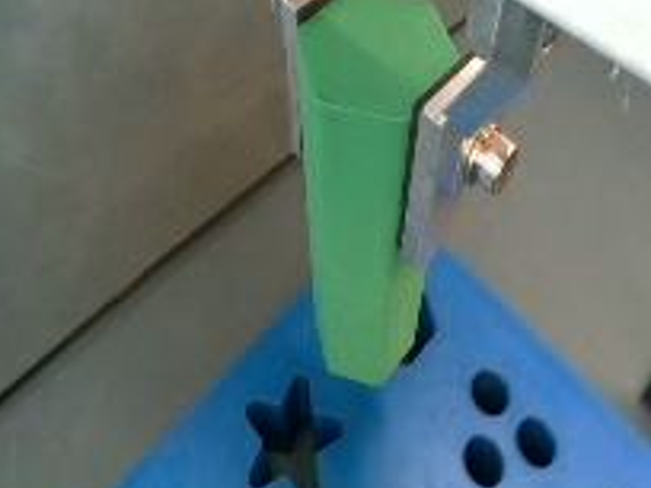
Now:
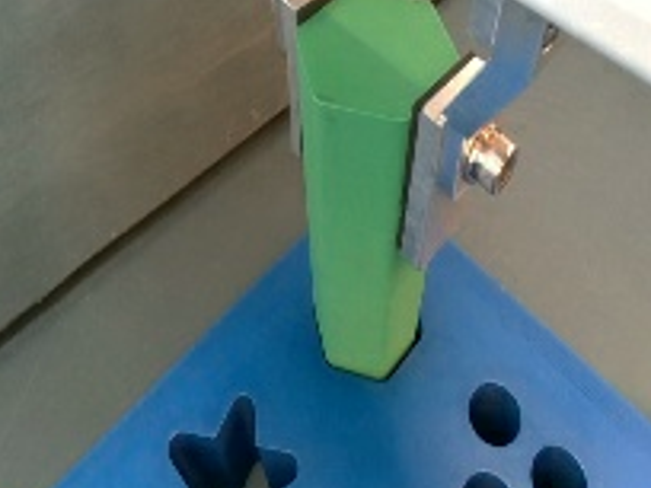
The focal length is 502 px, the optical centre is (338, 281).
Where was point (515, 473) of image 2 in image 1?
[504, 435]
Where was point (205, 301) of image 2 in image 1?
[255, 297]
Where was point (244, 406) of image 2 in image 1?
[299, 383]
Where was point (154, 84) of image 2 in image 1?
[211, 115]
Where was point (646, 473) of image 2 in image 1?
[600, 437]
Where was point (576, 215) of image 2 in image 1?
[559, 232]
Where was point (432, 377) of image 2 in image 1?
[443, 363]
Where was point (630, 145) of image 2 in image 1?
[607, 172]
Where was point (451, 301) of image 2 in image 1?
[458, 305]
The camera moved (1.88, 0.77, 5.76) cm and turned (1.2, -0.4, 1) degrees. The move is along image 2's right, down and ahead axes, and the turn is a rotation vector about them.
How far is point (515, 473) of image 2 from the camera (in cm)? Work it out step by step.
Same point in image 1: (504, 435)
Lens distortion: small, but non-square pixels can throw off triangulation
Depth by eye: about 16.8 cm
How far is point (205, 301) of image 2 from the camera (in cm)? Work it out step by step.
Same point in image 1: (255, 297)
Lens distortion: small
Without the rotation = (255, 297) rotated by (-1.2, 0.4, -1) degrees = (259, 309)
Disparity in x = 259 - 205 = 54 px
Pixels from centre = 259 - 338 = -79 px
Depth = (focal length * move right - pixels from centre * move ahead) / disparity = (502 * 1.88 - (-79) * 5.76) / 54 = (943.76 - (-455.04)) / 54 = 1398.8 / 54 = 25.9 cm
